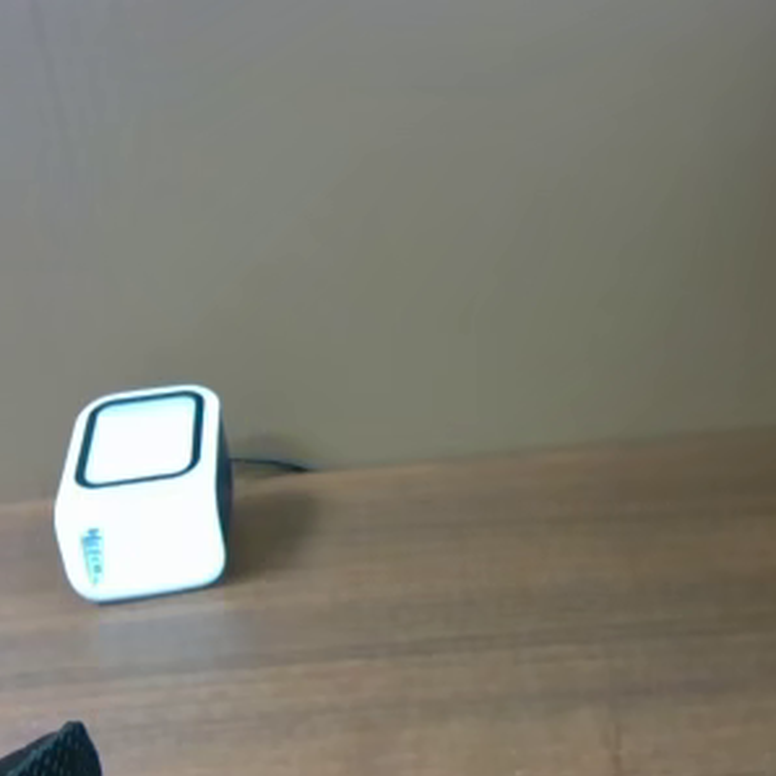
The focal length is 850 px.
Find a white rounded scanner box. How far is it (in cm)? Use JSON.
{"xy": [141, 509], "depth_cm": 47.6}
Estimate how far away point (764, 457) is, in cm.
60.8
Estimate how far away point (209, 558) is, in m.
0.49
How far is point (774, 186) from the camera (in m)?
0.58
